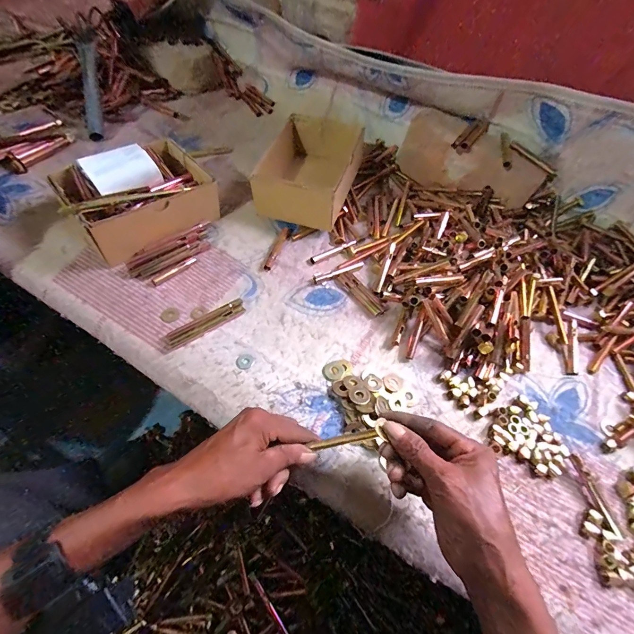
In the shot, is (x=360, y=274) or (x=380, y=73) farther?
(x=380, y=73)

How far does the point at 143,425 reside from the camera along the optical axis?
83.0 cm

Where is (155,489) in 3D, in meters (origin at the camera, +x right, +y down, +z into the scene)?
(-0.130, 0.139, 0.277)

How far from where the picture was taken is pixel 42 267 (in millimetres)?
476

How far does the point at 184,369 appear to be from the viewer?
0.416m

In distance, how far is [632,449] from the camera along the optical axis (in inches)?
16.79

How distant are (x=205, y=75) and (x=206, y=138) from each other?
166 mm

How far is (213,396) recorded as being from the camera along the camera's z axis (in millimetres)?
403

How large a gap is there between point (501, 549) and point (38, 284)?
0.586 metres

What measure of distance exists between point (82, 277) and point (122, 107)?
388 mm

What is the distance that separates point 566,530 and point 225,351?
0.423 metres

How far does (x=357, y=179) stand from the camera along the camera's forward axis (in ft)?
2.153

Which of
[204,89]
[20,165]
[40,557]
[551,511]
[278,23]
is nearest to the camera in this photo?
[40,557]

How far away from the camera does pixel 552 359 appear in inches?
18.99

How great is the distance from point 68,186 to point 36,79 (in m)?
0.400

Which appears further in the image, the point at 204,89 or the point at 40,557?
the point at 204,89

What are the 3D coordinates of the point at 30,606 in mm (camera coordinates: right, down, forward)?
(-203, 206, 244)

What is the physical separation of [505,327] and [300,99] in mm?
637

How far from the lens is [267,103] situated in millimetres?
764

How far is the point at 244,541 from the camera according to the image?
531mm

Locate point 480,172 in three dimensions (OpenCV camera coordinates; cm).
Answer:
(28.6, -25.3, 60.2)

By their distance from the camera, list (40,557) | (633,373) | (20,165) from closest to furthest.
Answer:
1. (40,557)
2. (633,373)
3. (20,165)

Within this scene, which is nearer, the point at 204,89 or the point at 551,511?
the point at 551,511
